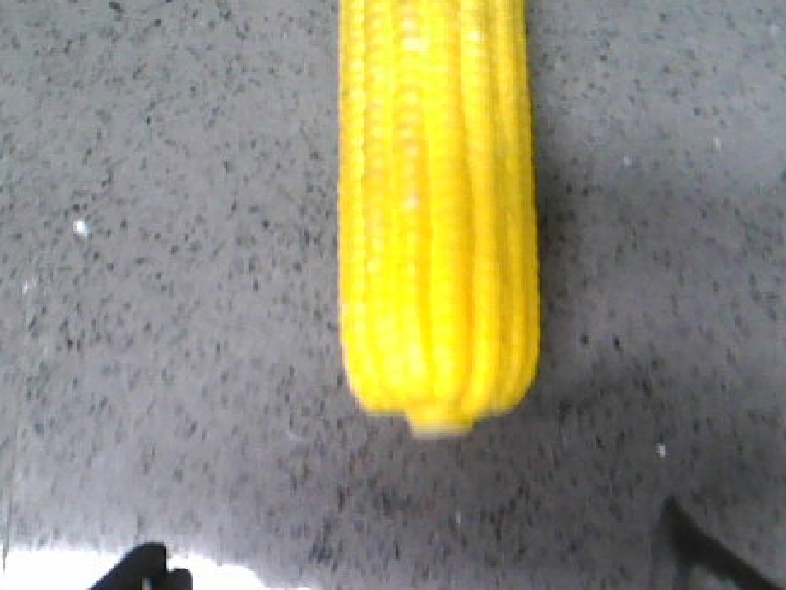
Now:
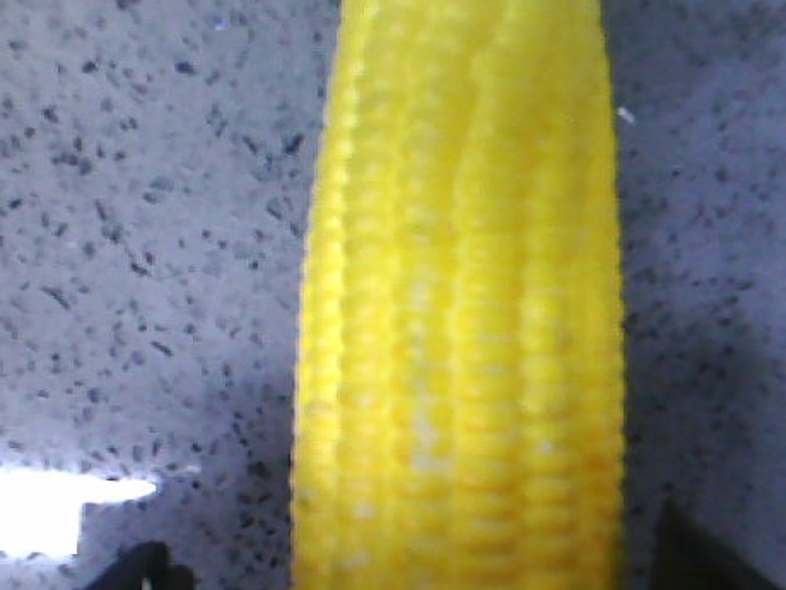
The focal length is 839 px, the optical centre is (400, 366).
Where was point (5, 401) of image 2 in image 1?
[163, 112]
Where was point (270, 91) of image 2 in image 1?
out of view
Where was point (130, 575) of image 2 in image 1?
on the gripper
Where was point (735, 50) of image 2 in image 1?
out of view
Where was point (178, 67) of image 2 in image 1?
out of view
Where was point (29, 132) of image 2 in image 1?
out of view
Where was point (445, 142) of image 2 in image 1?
out of view
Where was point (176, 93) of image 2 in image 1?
out of view
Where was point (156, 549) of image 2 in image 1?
on the gripper
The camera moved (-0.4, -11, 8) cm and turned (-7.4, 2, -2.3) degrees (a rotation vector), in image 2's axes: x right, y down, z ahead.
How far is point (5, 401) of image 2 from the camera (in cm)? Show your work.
In image 1: (163, 112)
Lens distortion: small
Without the rotation = (163, 112) rotated by (7.4, -2, 2.3) degrees = (131, -26)
Parallax in y = -26 - 401 = -427 px
Pixels from centre = -26 - 366 = -392 px
Depth = (focal length * move down - pixels from centre * move ahead) / parallax = (839 * (-11) - (-392) * 8) / (-427) = (-9229 - (-3136)) / (-427) = -6093 / (-427) = 14.3 cm
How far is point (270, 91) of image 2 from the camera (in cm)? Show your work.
In image 1: out of view, so can't triangulate
Depth by eye ~ 14.4 cm
